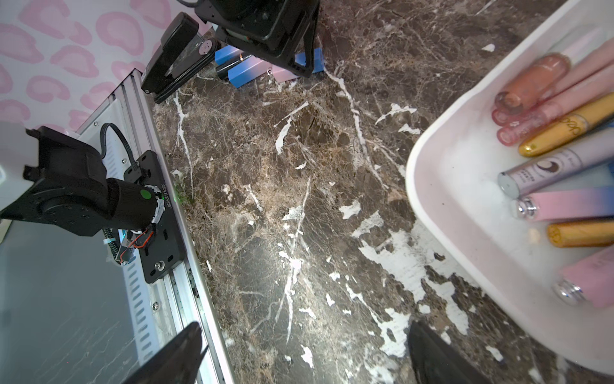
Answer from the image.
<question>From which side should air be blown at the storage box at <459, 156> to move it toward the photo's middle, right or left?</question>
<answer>right</answer>
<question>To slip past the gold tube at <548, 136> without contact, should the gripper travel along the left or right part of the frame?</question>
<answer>left</answer>
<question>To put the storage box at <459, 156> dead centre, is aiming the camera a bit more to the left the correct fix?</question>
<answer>no</answer>
